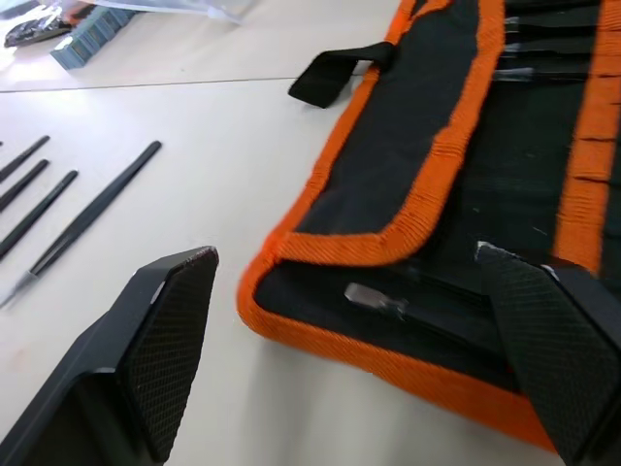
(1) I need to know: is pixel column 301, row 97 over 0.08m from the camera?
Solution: Yes
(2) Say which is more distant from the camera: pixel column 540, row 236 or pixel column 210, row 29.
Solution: The farther one is pixel column 210, row 29.
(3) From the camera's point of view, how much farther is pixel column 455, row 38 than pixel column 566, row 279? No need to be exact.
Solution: About 0.11m.
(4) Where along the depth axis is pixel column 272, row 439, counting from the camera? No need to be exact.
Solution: It's 0.11m away.
